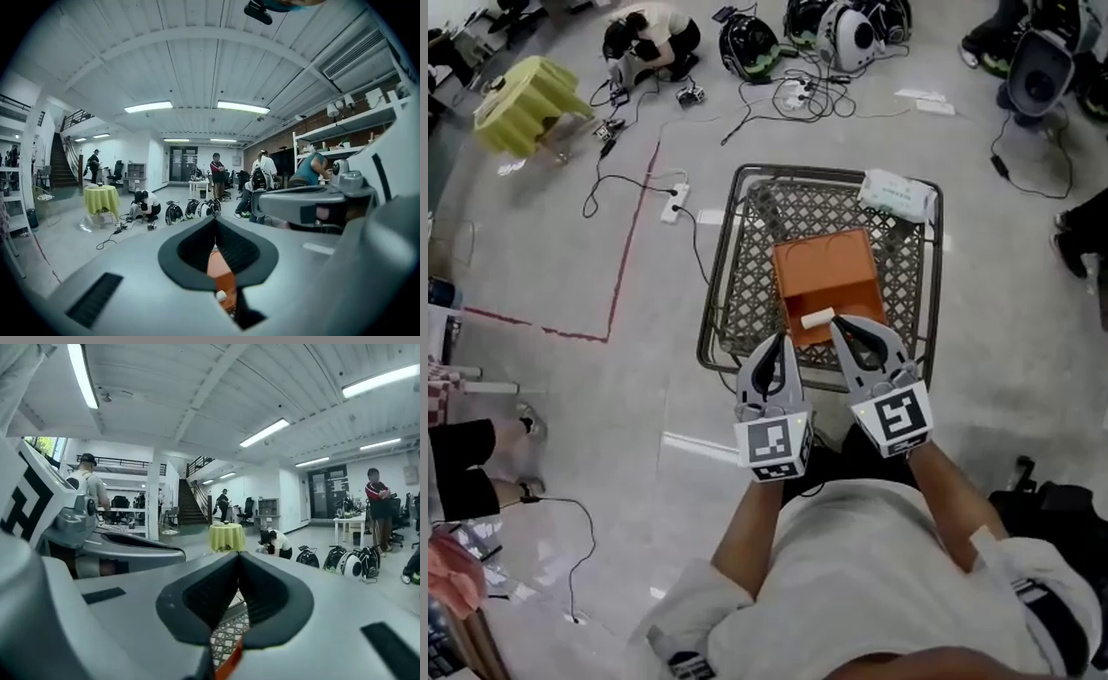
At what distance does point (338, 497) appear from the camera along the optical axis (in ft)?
11.36

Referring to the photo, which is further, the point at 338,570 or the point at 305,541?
the point at 305,541

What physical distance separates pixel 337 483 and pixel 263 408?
4404 millimetres

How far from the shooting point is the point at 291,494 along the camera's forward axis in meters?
4.29

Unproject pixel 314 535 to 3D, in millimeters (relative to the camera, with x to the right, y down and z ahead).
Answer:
(3312, 910, 3411)

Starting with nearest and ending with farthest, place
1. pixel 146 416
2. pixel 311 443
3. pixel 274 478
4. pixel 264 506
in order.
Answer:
pixel 146 416, pixel 311 443, pixel 274 478, pixel 264 506

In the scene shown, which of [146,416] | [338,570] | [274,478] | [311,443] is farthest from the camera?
[274,478]

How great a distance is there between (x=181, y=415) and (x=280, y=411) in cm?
205.5

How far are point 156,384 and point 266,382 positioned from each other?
174.1 centimetres

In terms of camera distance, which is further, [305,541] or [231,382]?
[305,541]

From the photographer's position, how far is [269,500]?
4397 millimetres

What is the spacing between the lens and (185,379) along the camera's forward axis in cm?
136.6

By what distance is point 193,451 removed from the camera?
368.7 cm

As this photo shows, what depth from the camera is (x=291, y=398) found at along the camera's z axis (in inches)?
54.60

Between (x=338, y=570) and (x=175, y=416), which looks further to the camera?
(x=175, y=416)

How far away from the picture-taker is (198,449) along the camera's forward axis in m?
3.74

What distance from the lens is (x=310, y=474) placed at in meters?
4.41

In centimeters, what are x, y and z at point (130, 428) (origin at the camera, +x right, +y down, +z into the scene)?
(-216.3, -202.5, 279.5)

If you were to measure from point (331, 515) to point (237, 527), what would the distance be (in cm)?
446.5

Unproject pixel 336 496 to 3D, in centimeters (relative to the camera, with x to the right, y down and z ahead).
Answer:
(484.7, -42.7, 354.8)

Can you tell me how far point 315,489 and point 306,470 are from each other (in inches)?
37.64

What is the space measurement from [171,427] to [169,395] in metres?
1.14

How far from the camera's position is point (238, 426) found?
8.328 feet
